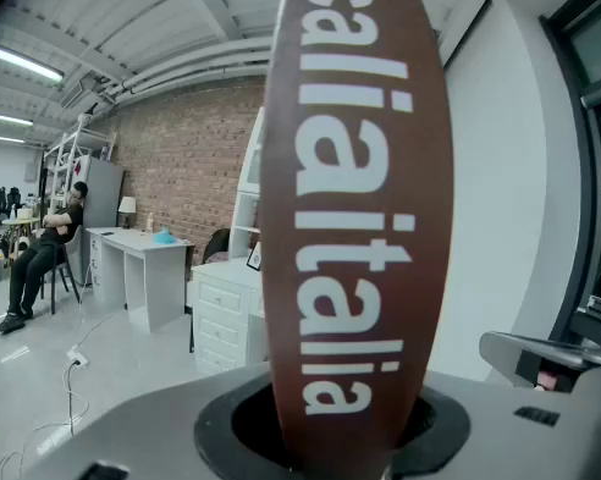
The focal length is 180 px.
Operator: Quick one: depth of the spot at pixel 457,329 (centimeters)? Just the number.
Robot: 54.6
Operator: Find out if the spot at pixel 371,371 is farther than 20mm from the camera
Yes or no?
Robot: Yes.
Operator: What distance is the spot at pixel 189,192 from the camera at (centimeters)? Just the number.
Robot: 182.1
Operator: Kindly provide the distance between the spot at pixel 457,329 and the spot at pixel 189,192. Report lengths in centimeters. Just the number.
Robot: 237.1
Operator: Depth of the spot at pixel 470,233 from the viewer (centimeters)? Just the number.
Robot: 60.3
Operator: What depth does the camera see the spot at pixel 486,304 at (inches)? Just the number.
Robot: 17.4
